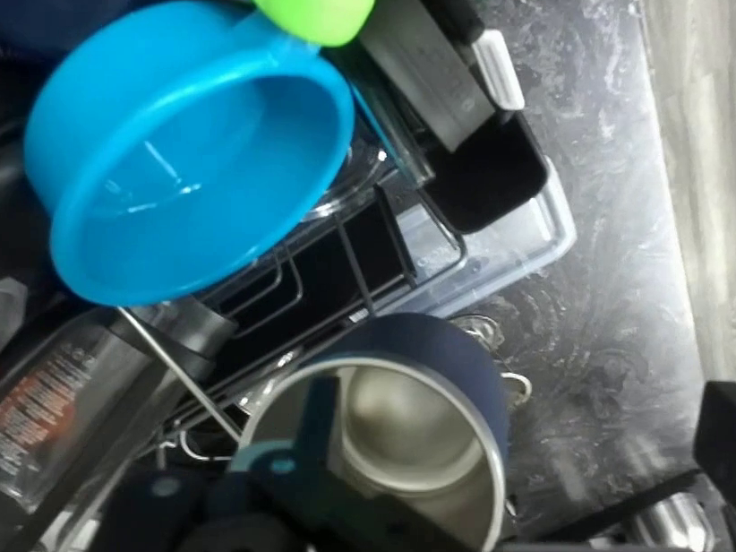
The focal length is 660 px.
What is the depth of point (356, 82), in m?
0.23
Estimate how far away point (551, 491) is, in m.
1.29
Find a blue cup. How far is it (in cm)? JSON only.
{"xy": [190, 130], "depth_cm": 25.8}
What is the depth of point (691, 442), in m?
1.27
